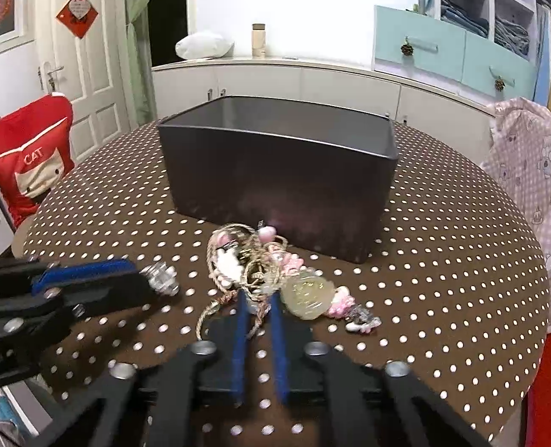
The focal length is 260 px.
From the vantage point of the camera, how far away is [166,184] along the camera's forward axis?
21.4cm

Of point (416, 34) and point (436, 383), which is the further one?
point (416, 34)

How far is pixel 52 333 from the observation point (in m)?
0.06

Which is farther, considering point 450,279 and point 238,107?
point 238,107

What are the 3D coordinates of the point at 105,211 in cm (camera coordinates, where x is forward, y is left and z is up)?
(18.2, 13.7, 1.1)

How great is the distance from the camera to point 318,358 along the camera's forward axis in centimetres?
7.2

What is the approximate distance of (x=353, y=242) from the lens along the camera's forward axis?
14.2 cm

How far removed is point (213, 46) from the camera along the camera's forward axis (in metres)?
1.17

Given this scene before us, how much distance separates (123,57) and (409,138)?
7.498ft

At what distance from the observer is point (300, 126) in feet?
0.67

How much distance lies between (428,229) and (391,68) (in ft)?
3.10

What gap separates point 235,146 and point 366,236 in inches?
3.35

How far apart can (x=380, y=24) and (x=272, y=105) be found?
3.034 ft

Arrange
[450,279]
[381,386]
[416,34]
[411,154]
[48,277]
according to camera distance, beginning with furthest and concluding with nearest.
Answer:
[416,34], [411,154], [450,279], [48,277], [381,386]

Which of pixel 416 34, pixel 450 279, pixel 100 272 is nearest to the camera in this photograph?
pixel 100 272

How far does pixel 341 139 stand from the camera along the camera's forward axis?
199 millimetres

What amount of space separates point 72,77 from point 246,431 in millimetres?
2031

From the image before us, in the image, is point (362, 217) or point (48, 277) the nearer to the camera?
point (48, 277)

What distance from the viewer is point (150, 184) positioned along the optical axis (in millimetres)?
215

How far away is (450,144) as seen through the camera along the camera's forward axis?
2.622 feet

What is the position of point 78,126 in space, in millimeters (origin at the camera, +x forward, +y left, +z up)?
(1362, 1360, 706)

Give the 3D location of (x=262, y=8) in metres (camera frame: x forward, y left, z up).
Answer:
(1.093, 0.044, 1.195)

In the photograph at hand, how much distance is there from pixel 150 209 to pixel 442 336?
21.1 centimetres
